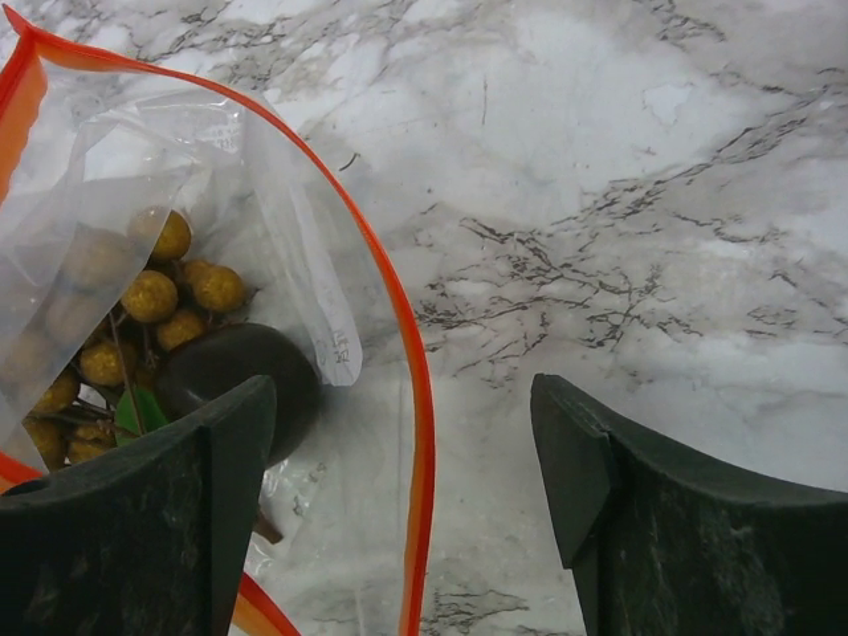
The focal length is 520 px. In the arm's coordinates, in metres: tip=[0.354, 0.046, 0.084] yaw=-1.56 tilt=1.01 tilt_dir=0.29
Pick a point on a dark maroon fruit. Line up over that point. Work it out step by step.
Dark maroon fruit: pixel (213, 363)
Where the gripper would land: (475, 376)
Error right in the picture ≈ -0.091 m
Error up in the picture ≈ 0.006 m
Picture right, in the arm's axes = (cos(yaw), sin(yaw)) = (cos(-1.56), sin(-1.56)) = (0.011, -1.000)
Picture up, in the arm's axes = (-sin(yaw), cos(yaw)) = (1.000, 0.011)
Move = error right * picture right + error up * picture up = -0.091 * (0.011, -1.000) + 0.006 * (1.000, 0.011) = (0.005, 0.091) m
Goal = tip + move = (0.354, 0.046) + (0.005, 0.091) = (0.359, 0.137) m
Distance to move = sqrt(0.005^2 + 0.091^2) = 0.091 m
Lined up before moving (within 0.02 m)? 0.091 >= 0.02, so no
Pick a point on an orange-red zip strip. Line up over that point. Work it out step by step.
Orange-red zip strip: pixel (425, 490)
Where the gripper would land: (475, 376)
Error right in the picture ≈ -0.023 m
Error up in the picture ≈ -0.048 m
Picture right, in the arm's axes = (cos(yaw), sin(yaw)) = (cos(-1.56), sin(-1.56)) = (0.011, -1.000)
Picture up, in the arm's axes = (-sin(yaw), cos(yaw)) = (1.000, 0.011)
Move = error right * picture right + error up * picture up = -0.023 * (0.011, -1.000) + (-0.048) * (1.000, 0.011) = (-0.048, 0.022) m
Goal = tip + move = (0.354, 0.046) + (-0.048, 0.022) = (0.306, 0.068) m
Distance to move = sqrt((-0.048)^2 + 0.022^2) = 0.053 m
Lined up before moving (within 0.02 m)? 0.053 >= 0.02, so no
